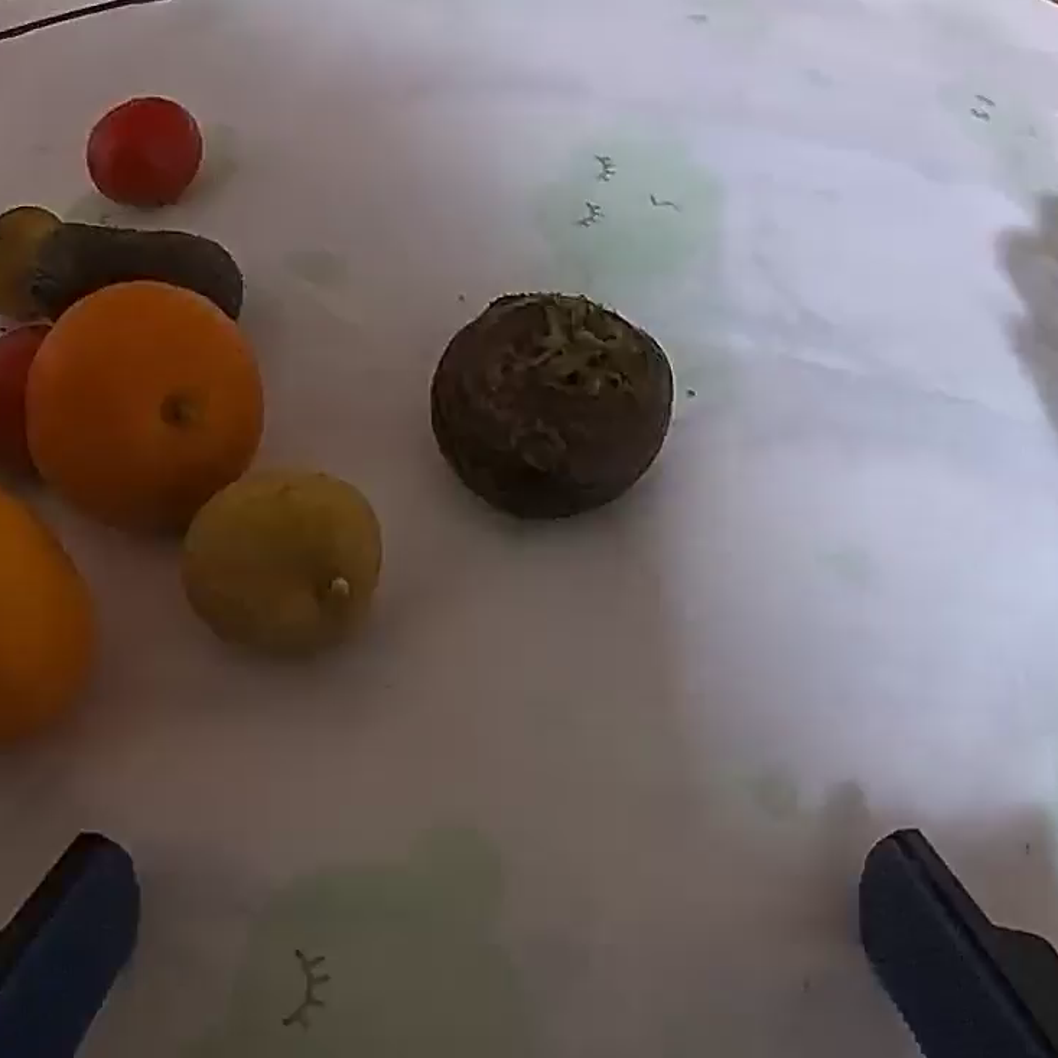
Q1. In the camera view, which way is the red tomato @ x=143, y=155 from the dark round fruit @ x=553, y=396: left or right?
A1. Left.

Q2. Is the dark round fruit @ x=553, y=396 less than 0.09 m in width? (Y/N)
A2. Y.

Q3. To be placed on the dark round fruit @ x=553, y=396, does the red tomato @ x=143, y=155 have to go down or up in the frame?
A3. Down.

